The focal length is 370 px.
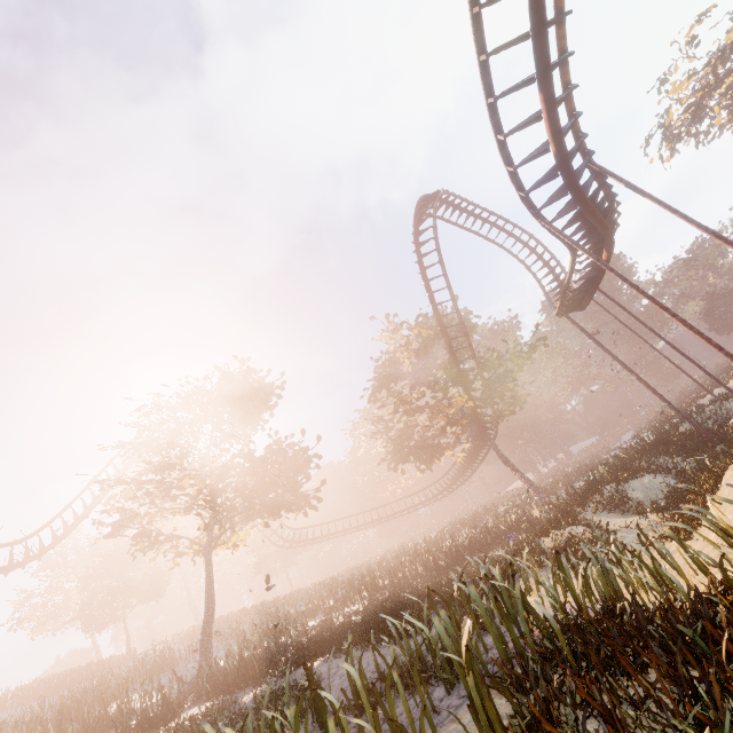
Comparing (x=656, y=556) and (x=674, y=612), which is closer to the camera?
(x=674, y=612)

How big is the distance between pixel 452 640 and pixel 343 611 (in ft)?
58.7

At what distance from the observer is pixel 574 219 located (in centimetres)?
1302

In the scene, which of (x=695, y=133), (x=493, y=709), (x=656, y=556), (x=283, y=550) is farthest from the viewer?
(x=283, y=550)

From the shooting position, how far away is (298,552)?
162 feet

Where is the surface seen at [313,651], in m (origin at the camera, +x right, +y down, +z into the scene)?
(-1.77, 9.44, 12.16)

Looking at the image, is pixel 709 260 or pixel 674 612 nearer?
pixel 674 612

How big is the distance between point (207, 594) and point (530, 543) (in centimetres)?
1524

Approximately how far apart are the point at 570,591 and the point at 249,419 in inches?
752

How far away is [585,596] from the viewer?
7848 millimetres

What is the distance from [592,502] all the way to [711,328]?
54.4 metres

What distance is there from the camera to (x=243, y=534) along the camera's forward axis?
77.8 feet

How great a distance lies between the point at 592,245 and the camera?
51.3 ft

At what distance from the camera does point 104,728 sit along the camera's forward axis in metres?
14.4

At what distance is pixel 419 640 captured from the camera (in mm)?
8531

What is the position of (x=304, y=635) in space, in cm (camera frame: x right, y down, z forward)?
(-292, 1257, 1716)

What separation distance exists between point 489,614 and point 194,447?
18996 mm

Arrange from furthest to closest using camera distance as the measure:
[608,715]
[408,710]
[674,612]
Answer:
[408,710]
[674,612]
[608,715]

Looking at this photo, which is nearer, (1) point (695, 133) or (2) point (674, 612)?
(2) point (674, 612)

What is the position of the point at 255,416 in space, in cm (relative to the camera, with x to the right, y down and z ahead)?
(-671, 303, 2227)

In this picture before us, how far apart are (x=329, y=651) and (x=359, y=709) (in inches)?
295

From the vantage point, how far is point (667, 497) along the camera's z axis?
13.9 meters

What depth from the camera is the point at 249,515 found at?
62.4ft
